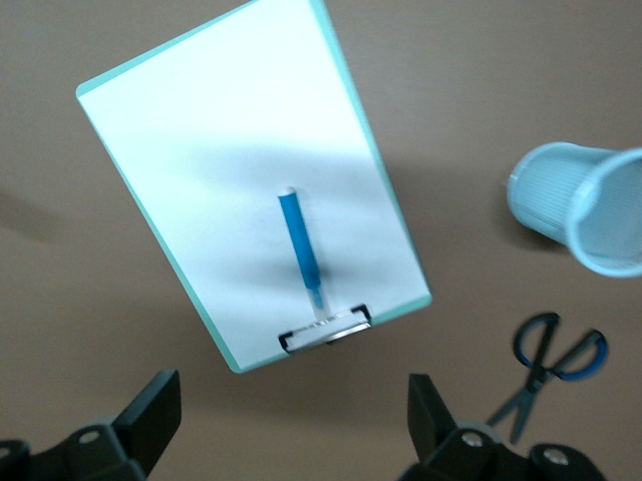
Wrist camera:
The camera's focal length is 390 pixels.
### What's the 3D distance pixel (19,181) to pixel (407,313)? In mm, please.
~389 mm

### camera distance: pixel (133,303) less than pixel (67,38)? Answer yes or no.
no

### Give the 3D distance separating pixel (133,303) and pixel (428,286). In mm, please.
~297 mm

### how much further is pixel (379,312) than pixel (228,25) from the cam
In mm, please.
~75 mm

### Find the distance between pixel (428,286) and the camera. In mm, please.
~384 mm

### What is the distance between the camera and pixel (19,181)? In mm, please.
~355 mm

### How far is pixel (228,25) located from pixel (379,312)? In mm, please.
~291 mm

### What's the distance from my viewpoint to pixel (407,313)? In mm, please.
~393 mm

